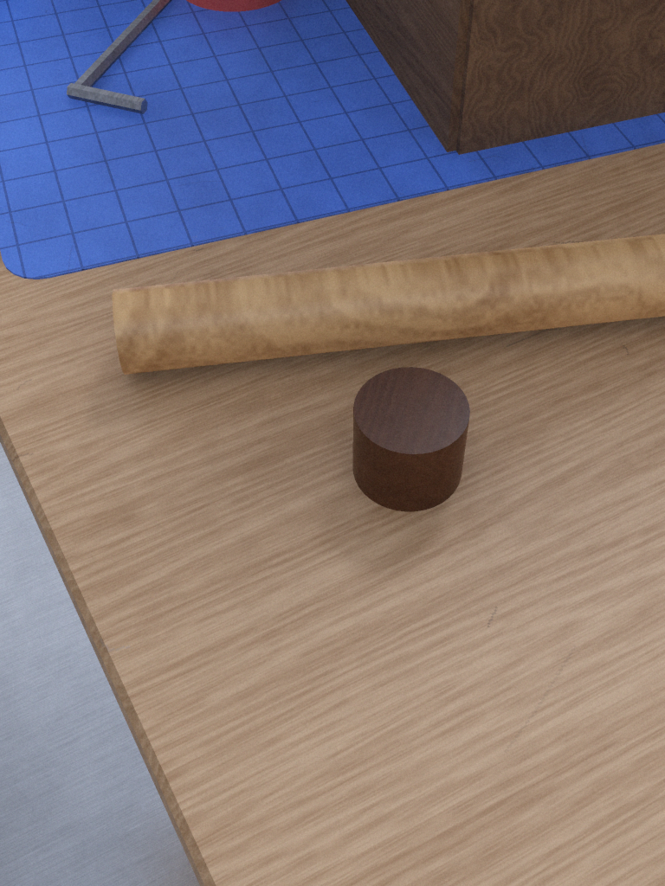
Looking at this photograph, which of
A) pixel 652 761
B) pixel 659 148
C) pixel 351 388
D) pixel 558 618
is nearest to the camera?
pixel 652 761

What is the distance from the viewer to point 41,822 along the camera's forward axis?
114.0 cm

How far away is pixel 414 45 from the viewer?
0.393 m

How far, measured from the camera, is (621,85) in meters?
0.387

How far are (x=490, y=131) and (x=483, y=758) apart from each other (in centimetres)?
23.3

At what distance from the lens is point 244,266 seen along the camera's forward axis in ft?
1.149

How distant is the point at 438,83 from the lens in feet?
1.245

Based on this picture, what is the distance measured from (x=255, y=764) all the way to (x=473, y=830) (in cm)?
5.0

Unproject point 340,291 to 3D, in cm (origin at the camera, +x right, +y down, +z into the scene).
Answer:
(0.2, -4.4, 30.6)

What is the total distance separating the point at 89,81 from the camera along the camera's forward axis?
413 mm

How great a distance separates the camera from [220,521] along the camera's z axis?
0.285m

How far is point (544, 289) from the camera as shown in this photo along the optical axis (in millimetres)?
310

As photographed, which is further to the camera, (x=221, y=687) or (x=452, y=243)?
(x=452, y=243)

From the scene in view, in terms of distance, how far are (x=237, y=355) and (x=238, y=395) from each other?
1.2 cm

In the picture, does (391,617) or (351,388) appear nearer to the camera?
(391,617)

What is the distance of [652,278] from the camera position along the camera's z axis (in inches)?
12.33

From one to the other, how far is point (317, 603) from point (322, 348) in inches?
3.20

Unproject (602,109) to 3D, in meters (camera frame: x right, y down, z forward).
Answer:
(0.099, -0.123, 0.393)

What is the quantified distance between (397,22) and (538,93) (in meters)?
0.066

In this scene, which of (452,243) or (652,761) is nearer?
(652,761)

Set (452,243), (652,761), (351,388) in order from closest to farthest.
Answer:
(652,761), (351,388), (452,243)

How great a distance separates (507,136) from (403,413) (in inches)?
6.28

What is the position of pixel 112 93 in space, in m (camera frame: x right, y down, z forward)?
(-0.084, -0.133, 0.405)
